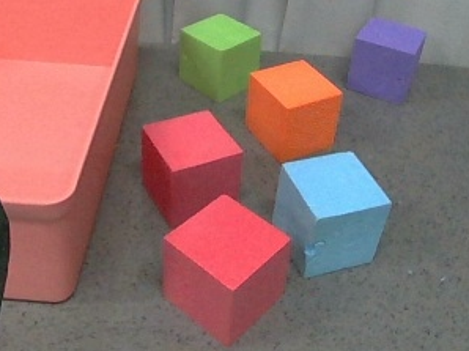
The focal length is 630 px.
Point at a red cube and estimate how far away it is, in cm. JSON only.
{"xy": [225, 255], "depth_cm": 38.6}
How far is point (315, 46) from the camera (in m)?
0.728
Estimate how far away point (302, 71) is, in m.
0.578
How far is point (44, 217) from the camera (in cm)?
36.0
